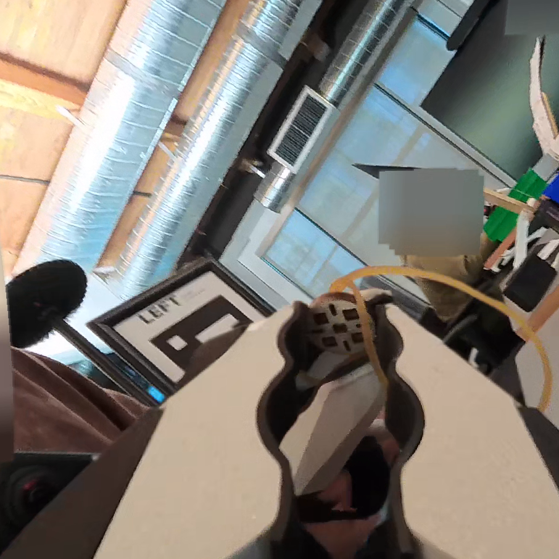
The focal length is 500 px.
**Please report the distance between the lens and the spot at <335, 102>. Roughly is fine.**
4.9 meters

**How far from the camera would you say the spot at <147, 142> is? Roughly is fine.**
3.4 meters

**Going by depth from the camera, is the spot at <285, 192> the nearer one relative to the spot at <524, 250>?**
no

**How far is the spot at <306, 59> from where the picture was taken? Roughly is fine.**
5.2 meters

**is the camera less than 0.029 meters away from the spot at <279, 511>**
no

